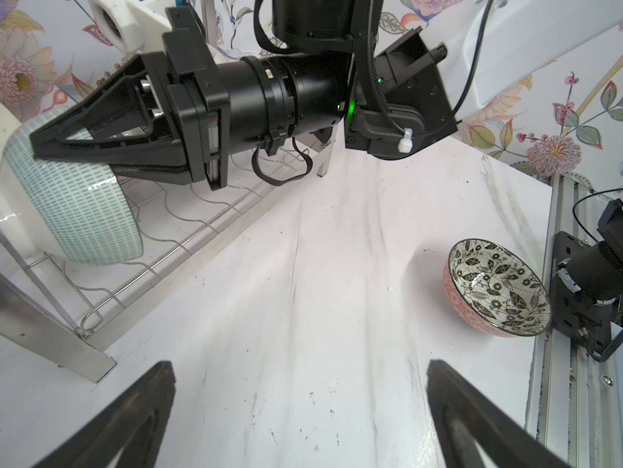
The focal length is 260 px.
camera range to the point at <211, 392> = 250 millimetres
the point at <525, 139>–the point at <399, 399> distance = 626 millimetres
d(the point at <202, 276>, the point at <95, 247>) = 156 millimetres
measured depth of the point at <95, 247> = 165 millimetres
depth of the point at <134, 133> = 183 millimetres
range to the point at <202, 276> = 315 millimetres
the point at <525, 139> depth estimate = 608 millimetres
